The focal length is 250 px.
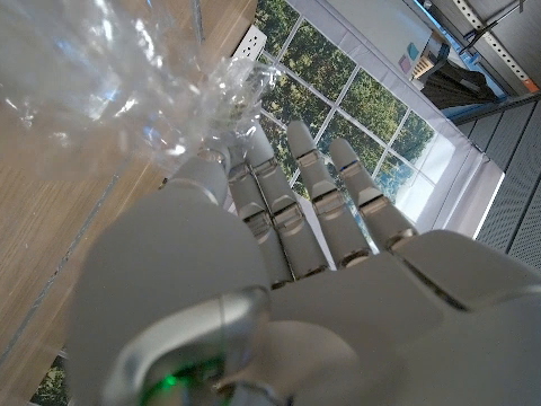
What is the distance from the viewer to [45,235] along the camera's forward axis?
0.295 meters

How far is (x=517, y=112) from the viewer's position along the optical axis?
1634 millimetres

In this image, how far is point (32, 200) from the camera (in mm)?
242

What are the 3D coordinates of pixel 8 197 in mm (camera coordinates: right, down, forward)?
(-213, -3, 215)

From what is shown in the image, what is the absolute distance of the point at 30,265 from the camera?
0.300 meters

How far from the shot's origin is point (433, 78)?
1.876 meters

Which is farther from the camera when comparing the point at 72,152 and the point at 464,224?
the point at 464,224

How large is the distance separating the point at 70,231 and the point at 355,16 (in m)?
1.733

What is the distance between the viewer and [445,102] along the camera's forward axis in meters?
1.920

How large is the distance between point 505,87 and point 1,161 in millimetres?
2368

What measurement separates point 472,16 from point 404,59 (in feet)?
1.258

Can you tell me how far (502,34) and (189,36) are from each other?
6.213 feet

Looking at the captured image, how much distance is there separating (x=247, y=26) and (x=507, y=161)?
1826 mm

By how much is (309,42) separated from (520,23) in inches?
56.73

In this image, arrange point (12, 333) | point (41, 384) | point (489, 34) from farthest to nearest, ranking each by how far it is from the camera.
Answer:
point (489, 34) → point (41, 384) → point (12, 333)

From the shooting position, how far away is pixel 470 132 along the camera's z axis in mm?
1928

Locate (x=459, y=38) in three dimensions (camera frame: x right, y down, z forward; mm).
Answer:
(1192, -948, 1544)

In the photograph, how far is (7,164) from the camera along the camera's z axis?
195mm

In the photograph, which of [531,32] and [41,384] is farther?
[531,32]

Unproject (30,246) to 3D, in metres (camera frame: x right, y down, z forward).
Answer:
(-0.255, 0.043, 0.279)

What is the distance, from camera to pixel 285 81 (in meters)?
0.707

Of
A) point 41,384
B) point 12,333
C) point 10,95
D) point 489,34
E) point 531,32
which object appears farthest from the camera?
point 489,34

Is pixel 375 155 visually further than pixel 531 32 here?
No
